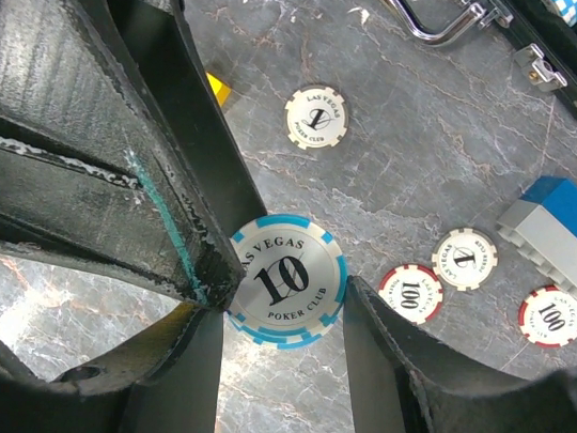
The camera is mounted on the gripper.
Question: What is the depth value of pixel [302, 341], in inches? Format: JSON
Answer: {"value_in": 5.8}

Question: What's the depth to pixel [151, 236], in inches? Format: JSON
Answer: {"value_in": 4.2}

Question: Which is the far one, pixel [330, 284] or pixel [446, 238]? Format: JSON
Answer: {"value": "pixel [446, 238]"}

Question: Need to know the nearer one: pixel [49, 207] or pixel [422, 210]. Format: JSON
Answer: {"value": "pixel [49, 207]"}

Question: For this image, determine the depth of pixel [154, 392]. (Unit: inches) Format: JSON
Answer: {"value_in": 2.4}

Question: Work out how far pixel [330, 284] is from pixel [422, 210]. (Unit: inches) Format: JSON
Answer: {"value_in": 6.5}

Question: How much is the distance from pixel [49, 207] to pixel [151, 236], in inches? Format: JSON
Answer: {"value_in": 0.9}

